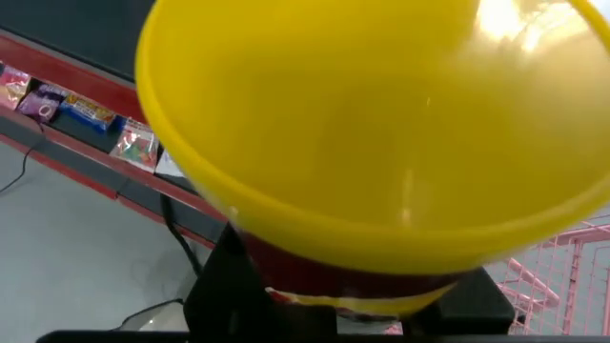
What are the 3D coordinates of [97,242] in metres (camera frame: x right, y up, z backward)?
(-0.776, -0.265, -1.178)

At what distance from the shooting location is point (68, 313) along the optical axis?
3.595 ft

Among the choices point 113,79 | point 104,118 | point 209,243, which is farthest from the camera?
point 209,243

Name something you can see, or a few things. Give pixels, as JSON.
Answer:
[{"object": "yellow lid", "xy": [381, 125]}]

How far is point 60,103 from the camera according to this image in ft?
2.684

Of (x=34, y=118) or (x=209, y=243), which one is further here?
(x=209, y=243)

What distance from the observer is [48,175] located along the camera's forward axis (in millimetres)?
1277

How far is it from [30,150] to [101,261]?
58.0 centimetres

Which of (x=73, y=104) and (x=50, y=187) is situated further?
(x=50, y=187)

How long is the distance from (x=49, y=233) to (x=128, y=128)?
2.551 ft

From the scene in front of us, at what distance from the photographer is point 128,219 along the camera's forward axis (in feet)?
3.933

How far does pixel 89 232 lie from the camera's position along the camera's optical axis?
46.87 inches

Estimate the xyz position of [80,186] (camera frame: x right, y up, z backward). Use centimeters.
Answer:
(-89.6, -5.5, -125.4)

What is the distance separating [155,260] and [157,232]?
10.0 cm

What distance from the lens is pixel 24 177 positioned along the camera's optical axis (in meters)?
1.280

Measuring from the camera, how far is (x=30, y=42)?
354 mm

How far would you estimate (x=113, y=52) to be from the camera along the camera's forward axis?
341 mm

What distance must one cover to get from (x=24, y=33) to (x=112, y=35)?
104 mm
